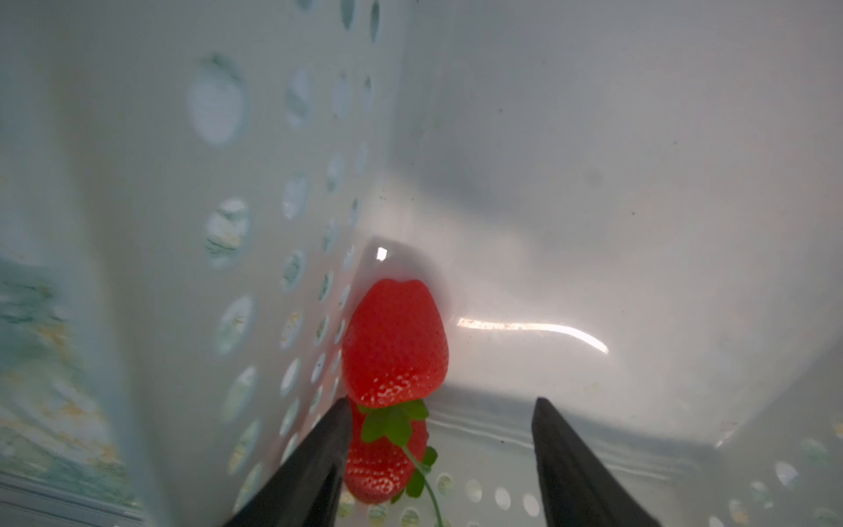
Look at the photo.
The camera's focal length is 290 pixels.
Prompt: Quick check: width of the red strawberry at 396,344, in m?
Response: approx. 0.039m

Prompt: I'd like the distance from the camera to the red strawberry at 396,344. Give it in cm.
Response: approx. 10.9cm

